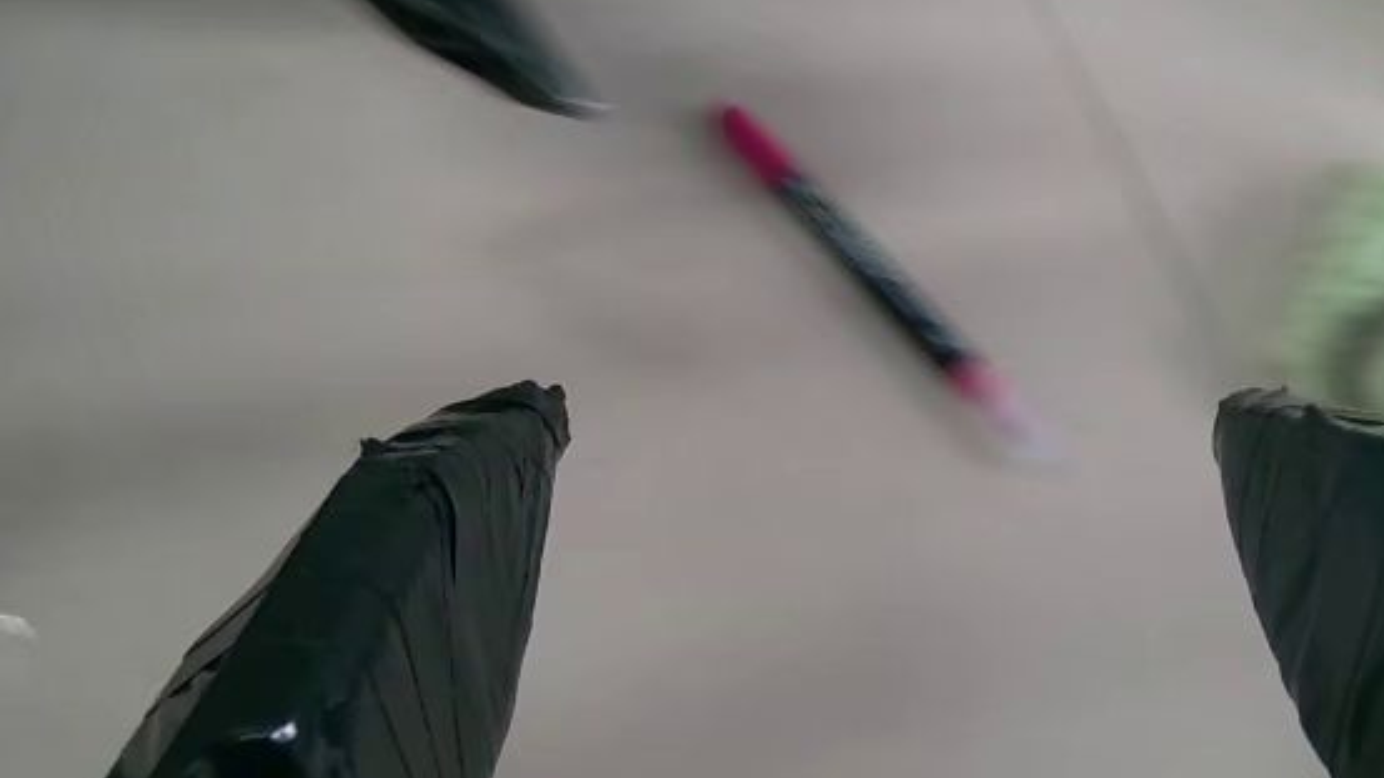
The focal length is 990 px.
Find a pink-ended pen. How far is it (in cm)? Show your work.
Position in the image: (887, 286)
Opposite edges: (723, 108), (1048, 459)
Size in the image = sqrt((1048 - 723)^2 + (459 - 108)^2) = 478 px
Actual size ≈ 13.9 cm
Distance = focal length * actual size / size in the image = 990 * 13.9 / 478 = 28.8 cm
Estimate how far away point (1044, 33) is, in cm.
35.2
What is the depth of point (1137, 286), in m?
0.302
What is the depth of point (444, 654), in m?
0.069
